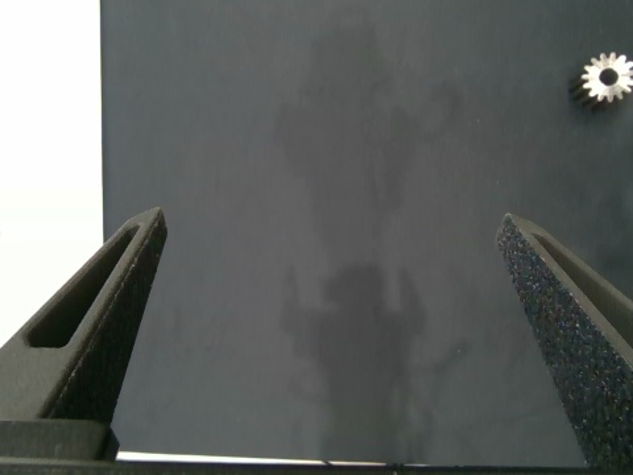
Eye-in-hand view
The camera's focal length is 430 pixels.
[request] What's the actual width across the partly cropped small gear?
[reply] about 39 mm
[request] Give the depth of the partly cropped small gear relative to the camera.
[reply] about 374 mm
